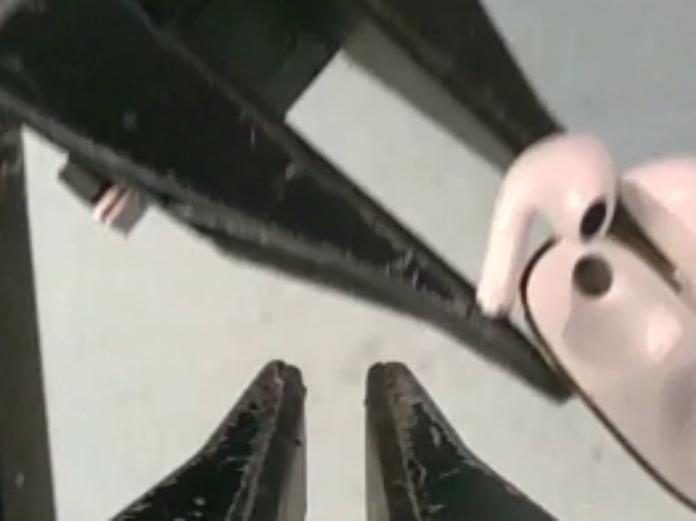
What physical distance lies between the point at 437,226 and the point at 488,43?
0.579 feet

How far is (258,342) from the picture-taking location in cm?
35.6

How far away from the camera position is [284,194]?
0.171 m

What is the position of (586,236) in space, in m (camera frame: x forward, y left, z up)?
(0.178, -0.037, 0.004)

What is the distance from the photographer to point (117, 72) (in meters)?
0.151

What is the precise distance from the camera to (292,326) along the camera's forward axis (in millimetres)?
354

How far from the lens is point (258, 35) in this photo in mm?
202

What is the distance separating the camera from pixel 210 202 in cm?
16.9

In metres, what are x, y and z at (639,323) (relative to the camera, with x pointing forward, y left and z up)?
(0.173, -0.044, -0.010)

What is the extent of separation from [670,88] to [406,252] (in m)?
0.194

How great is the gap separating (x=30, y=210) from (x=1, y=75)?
0.253 m

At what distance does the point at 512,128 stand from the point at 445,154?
0.176 metres

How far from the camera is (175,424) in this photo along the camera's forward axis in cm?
35.5

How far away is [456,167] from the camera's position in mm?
355

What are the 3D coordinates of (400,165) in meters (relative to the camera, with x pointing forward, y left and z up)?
(0.359, -0.017, 0.030)

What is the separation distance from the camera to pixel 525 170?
18.0 centimetres
